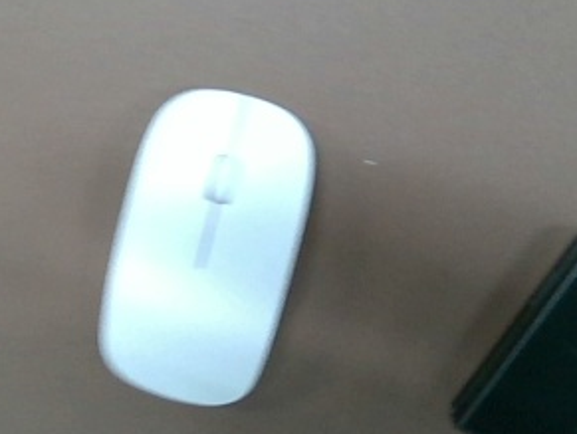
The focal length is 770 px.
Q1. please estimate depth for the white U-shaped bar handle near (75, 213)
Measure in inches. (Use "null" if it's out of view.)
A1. null

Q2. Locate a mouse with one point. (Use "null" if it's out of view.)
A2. (209, 246)

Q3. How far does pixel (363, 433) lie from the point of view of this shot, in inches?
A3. 11.6 inches

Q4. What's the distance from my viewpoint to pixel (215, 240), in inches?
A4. 10.1 inches

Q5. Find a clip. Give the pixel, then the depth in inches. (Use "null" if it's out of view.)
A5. null

